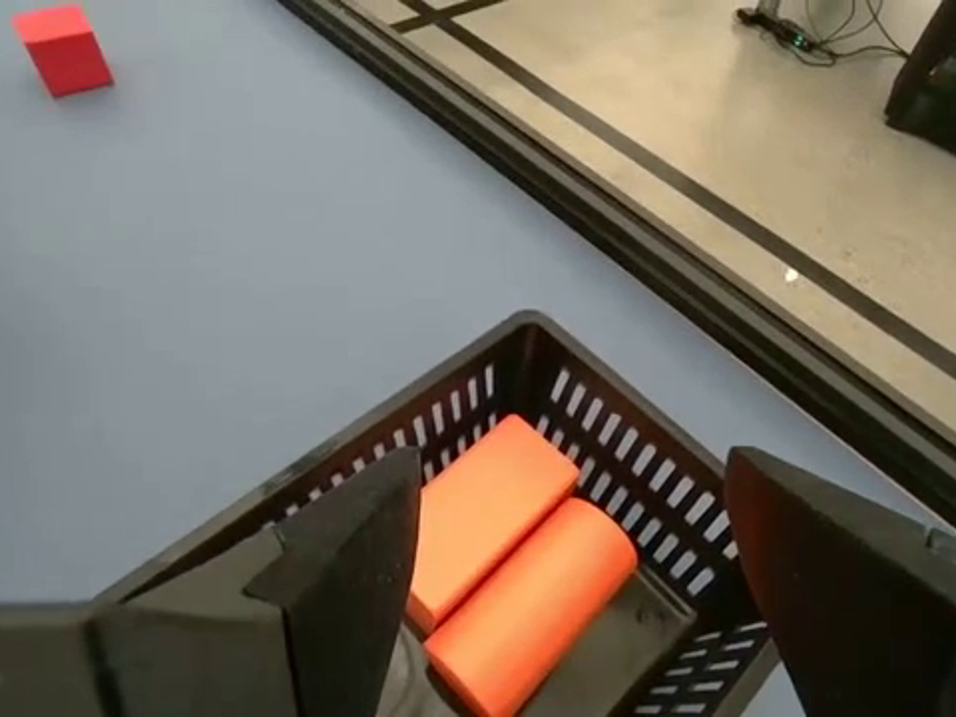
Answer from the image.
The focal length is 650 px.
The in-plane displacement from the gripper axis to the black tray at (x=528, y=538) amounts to 0.5 cm to the left and 5.9 cm down.
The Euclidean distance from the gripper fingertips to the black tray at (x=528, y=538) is 8.6 cm.
